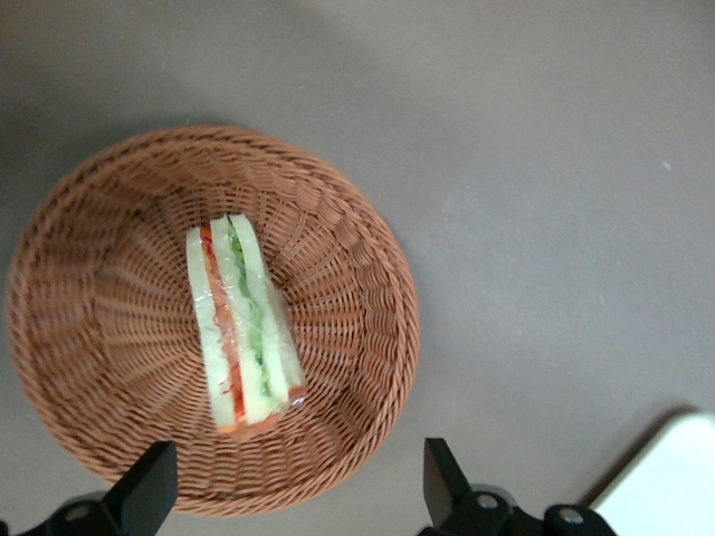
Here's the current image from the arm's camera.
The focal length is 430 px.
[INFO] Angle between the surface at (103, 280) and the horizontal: 2°
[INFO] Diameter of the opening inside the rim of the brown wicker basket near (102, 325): 27.1 centimetres
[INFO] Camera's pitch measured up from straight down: 11°
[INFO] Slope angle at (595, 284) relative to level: 0°
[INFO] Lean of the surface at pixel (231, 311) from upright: 46°
